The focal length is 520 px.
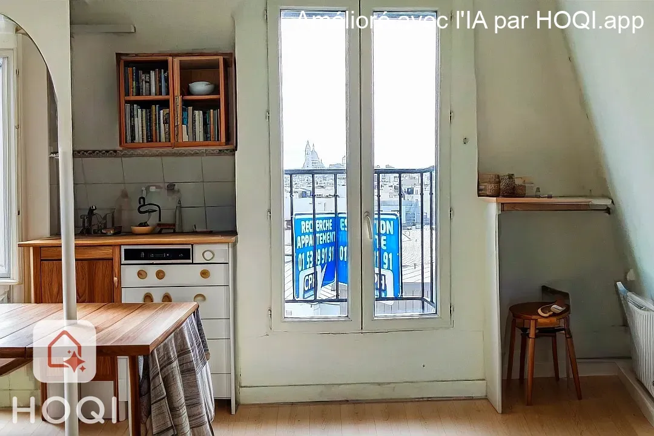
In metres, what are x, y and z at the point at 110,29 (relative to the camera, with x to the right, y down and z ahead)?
(-1.32, -1.15, 3.17)

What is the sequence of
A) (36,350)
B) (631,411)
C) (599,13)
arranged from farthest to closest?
(631,411) → (599,13) → (36,350)

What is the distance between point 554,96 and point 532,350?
5.10 feet

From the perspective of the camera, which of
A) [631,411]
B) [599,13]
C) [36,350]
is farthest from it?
[631,411]

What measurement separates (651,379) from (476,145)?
156 centimetres

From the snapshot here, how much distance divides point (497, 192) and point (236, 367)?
71.7 inches

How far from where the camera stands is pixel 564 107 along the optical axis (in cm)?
323

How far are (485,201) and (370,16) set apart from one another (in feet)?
4.09

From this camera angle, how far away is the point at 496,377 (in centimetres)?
288

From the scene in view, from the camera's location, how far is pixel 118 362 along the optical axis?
2.85 meters

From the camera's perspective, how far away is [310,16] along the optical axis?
9.74 ft

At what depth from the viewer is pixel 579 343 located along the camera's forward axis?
335 centimetres

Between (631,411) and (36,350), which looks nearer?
(36,350)

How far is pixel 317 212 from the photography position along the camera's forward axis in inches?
119

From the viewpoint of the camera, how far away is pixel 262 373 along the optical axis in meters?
3.03

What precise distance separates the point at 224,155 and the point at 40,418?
175 cm

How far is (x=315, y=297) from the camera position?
3.04 m

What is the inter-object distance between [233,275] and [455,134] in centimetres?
152

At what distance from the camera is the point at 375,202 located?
3.03m

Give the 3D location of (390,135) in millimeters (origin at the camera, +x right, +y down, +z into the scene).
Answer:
(368, -477, 3014)

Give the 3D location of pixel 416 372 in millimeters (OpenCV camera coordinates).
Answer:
(531, 914, 3064)

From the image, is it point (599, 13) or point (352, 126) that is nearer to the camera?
point (599, 13)
